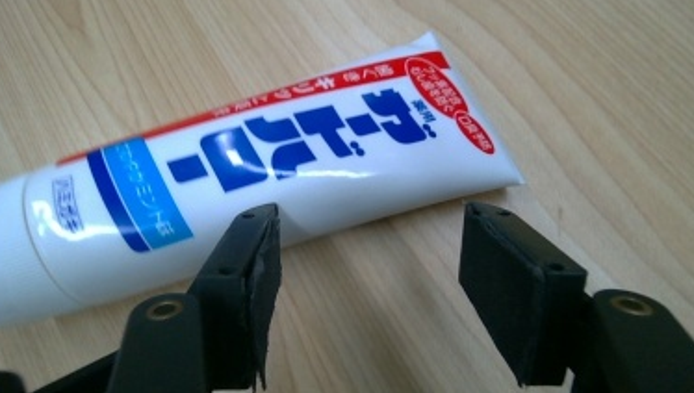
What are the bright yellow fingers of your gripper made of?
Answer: The fingers of my gripper are black, not yellow, and I can't tell for sure what they're made of.
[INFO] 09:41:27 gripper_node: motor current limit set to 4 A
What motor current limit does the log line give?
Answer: 4 A
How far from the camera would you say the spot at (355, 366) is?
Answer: 11.9 centimeters
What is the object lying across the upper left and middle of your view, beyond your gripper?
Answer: A tube of toothpaste
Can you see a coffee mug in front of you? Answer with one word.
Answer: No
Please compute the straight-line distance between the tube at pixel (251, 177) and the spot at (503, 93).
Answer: 9.7 centimeters
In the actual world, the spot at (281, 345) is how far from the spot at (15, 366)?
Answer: 8.0 centimeters
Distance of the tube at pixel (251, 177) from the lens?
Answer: 10.2 centimeters
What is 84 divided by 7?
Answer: 12
